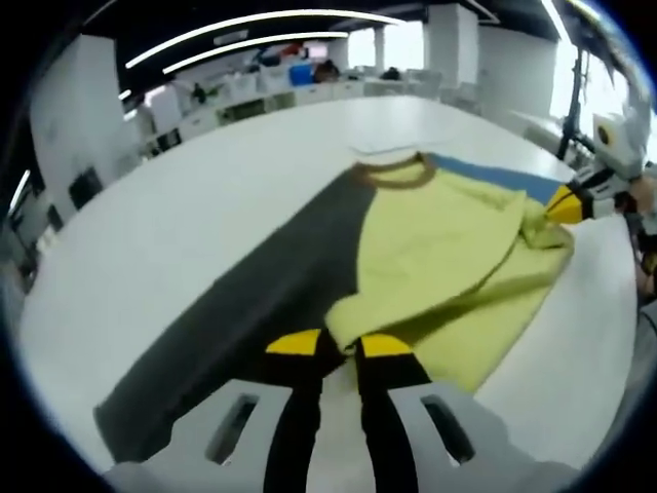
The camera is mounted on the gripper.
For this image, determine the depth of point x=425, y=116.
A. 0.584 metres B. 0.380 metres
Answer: A
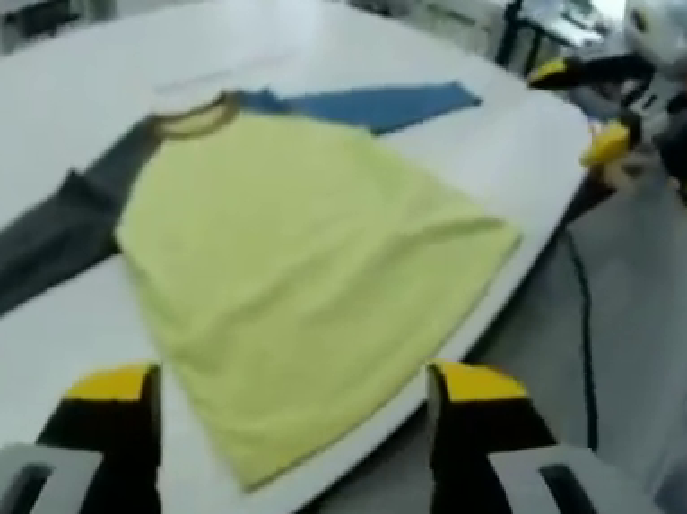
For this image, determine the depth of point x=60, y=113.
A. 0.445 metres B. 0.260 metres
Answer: A
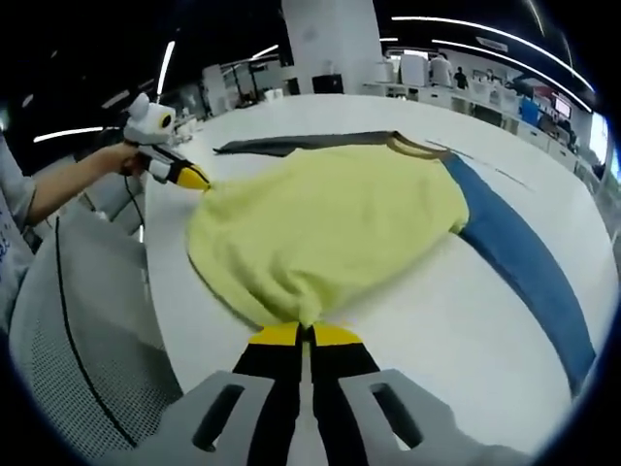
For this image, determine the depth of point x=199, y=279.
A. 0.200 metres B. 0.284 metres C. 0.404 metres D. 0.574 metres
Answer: A
